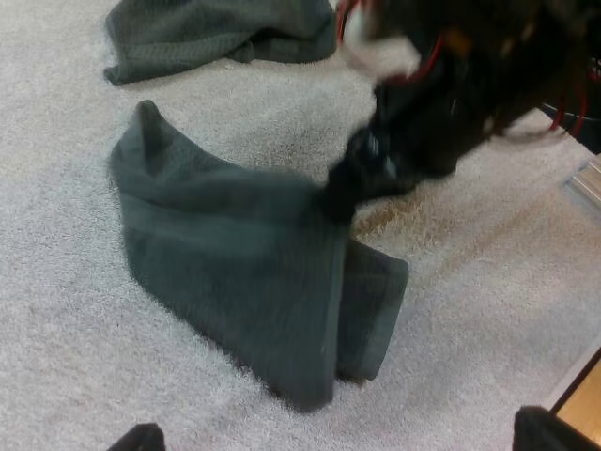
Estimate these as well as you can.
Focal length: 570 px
How much distance separates the camera from the towel seen at (x=236, y=272)? Answer in mm.
=> 382
How much distance separates the camera from the point at (x=536, y=240)? Answer in mm.
=> 471
How much distance separates the camera from the point at (x=563, y=209)? Answer in mm.
=> 501
How much distance separates the camera from the point at (x=200, y=51)? Answer in mm.
=> 473
How much distance separates the camera from the point at (x=296, y=24)? Answer in mm.
=> 511
How much distance separates the camera from the point at (x=536, y=179)? Answer in mm.
=> 511
Please estimate how far the towel seen at (x=236, y=272) lies from the point at (x=200, y=51). Answer in mm.
=> 203
Along the viewing direction, how far away is the point at (x=514, y=278)? Answer in mm.
=> 443
